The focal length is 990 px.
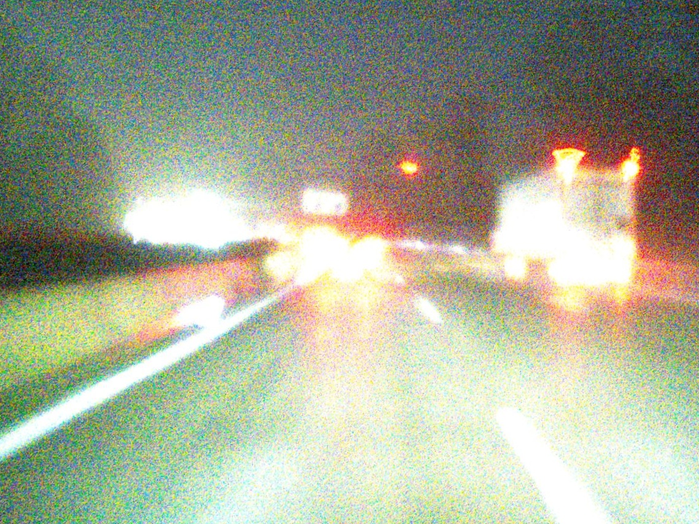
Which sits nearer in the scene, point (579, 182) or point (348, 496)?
point (348, 496)

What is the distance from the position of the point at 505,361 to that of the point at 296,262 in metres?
19.3

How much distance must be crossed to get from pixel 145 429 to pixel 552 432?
10.9 ft

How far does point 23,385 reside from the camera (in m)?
10.9

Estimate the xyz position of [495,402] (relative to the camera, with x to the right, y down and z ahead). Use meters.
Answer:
(1.42, 1.31, 9.57)

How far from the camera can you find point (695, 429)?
8044 mm

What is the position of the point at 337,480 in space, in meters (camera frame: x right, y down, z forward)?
(-0.08, 1.35, 6.50)

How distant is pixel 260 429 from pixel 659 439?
3.25 meters

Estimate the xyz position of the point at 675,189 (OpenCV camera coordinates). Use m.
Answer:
(10.57, -2.23, 31.26)

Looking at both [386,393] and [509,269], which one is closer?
[386,393]

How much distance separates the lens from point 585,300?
31.6 metres

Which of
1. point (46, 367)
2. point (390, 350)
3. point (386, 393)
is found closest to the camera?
point (386, 393)

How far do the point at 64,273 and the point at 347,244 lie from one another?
18.5m

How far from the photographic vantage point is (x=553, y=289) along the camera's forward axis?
3170 cm

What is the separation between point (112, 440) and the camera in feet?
25.8

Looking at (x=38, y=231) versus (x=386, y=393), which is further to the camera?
(x=38, y=231)

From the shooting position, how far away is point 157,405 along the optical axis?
953cm

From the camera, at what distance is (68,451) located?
7473 millimetres

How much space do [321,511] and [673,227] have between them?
27814 millimetres

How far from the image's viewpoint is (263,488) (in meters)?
6.31

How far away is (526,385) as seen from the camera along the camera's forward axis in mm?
10579

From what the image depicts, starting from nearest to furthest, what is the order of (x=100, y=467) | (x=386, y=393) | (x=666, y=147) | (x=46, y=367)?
(x=100, y=467)
(x=386, y=393)
(x=46, y=367)
(x=666, y=147)

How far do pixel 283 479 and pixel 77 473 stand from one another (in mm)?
1453
